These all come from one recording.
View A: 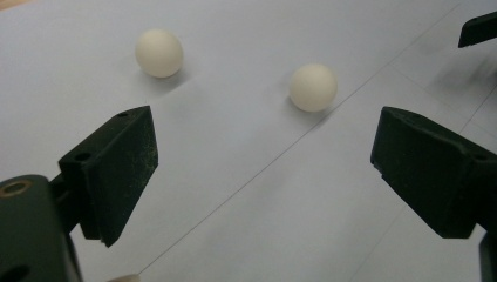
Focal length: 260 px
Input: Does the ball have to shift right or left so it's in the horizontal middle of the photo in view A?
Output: Right.
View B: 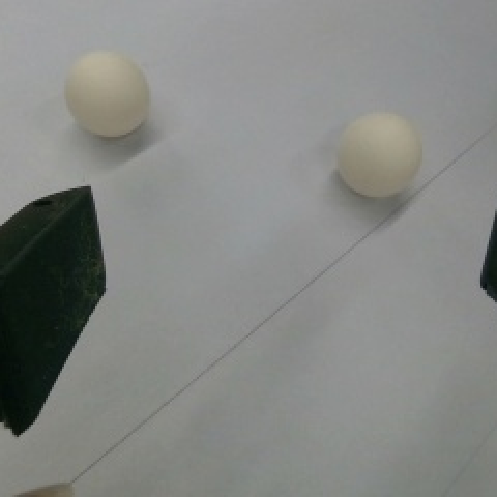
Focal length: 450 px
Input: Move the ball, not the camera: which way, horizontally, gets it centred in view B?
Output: Right.
